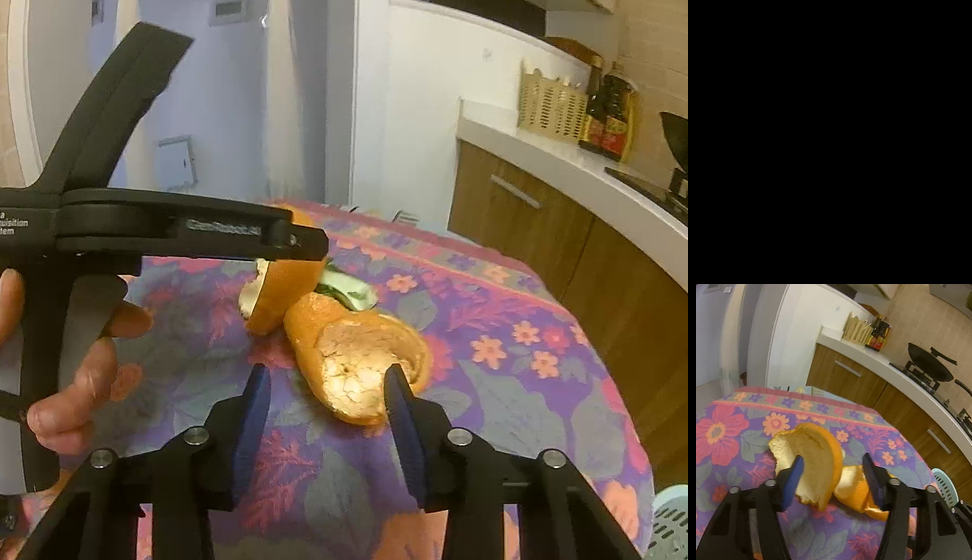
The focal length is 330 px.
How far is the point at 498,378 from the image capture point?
0.676 feet

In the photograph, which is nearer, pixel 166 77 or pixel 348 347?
pixel 166 77

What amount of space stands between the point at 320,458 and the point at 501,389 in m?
0.128

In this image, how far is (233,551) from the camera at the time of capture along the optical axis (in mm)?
113

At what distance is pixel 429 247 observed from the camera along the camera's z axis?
35.0 centimetres

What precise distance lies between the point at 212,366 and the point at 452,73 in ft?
2.308

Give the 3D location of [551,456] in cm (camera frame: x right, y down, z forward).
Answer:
(5.4, 4.4, 6.2)

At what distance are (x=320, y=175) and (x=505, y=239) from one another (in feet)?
2.100

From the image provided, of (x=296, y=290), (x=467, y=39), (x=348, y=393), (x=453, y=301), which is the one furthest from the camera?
(x=467, y=39)

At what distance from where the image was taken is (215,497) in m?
0.057

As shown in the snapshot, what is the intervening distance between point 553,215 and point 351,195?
41.8 centimetres

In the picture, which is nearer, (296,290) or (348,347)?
(348,347)

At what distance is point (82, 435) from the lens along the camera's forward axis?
0.324 ft

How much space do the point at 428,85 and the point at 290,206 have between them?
1.380 feet

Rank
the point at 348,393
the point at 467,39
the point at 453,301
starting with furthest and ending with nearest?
the point at 467,39 → the point at 453,301 → the point at 348,393

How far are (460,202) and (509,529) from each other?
707mm

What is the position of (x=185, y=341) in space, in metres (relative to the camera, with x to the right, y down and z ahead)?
(-0.123, 0.047, 0.233)

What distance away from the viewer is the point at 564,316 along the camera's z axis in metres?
0.257

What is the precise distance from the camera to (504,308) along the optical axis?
0.878 feet

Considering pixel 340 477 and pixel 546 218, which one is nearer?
pixel 340 477

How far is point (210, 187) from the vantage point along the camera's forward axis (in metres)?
1.983

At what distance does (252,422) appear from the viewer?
3.54 inches

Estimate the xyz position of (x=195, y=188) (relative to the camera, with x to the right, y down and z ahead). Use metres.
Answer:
(-0.966, -0.607, 1.953)
